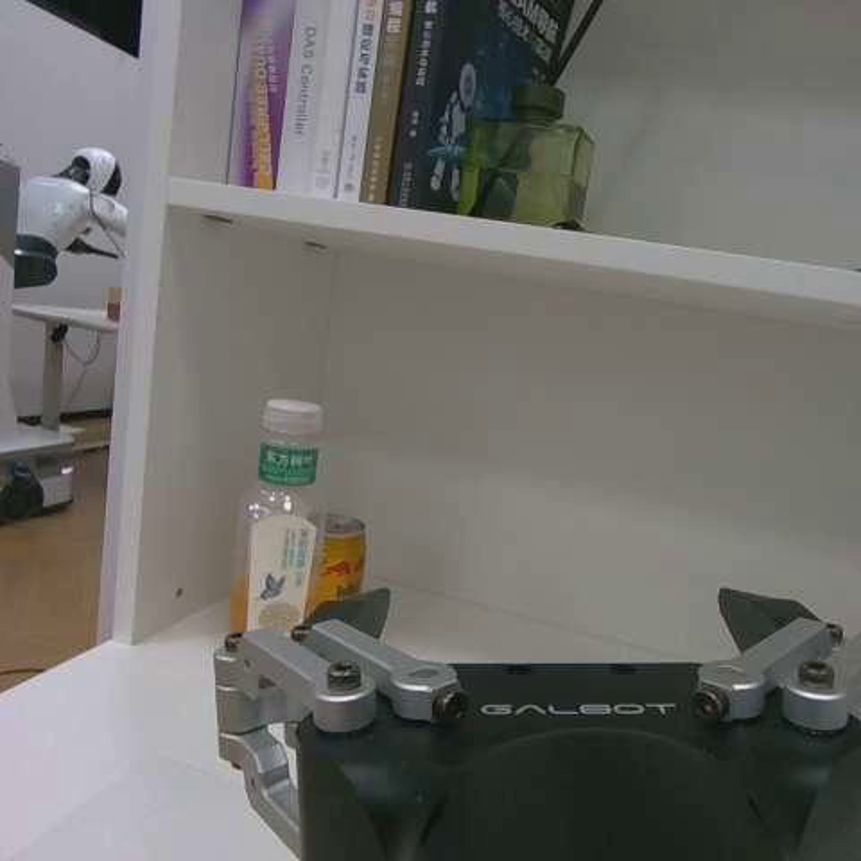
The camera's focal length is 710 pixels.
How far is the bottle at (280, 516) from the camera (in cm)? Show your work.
Actual size ≈ 5.7 cm
Opposite edges: (239, 513), (321, 520)
Size in the image = √((321 - 239)² + (520 - 513)²) = 82 px
Depth = focal length · actual size / size in the image = 710 · 5.7 / 82 = 49.4 cm
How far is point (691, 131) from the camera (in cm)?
61.2
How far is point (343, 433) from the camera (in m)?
0.73
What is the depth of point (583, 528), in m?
0.68
